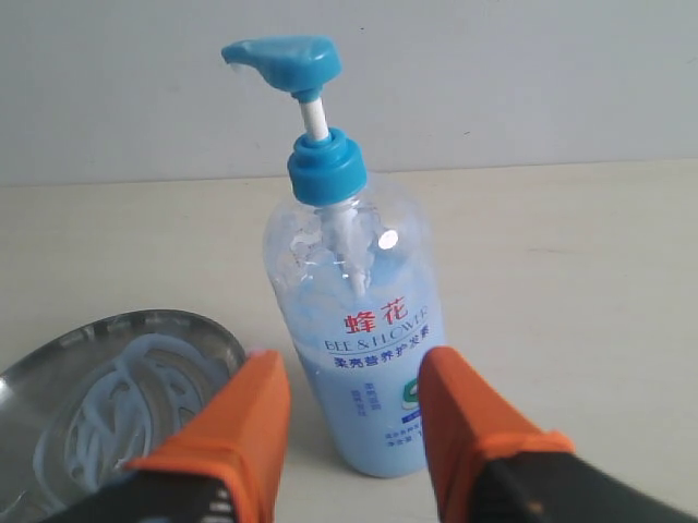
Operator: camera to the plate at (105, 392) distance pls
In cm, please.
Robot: The plate at (105, 392) appears at a camera distance of 42.3 centimetres.
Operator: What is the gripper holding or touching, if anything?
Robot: Nothing clearly; its jaws are open.
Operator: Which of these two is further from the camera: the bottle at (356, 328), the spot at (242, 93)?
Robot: Out of the bottle at (356, 328) and the spot at (242, 93), the one further from the camera is the spot at (242, 93).
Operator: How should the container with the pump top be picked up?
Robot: Grip it around the body and keep it upright, without pressing down on the pump.
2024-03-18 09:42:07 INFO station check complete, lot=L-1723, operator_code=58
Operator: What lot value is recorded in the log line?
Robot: L-1723
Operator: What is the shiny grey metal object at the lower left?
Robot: It is a round metal dish or plate with squiggles of a pale substance in it.
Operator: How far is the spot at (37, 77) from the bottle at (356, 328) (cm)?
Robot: distance from the spot at (37, 77) to the bottle at (356, 328) is roughly 58.3 centimetres
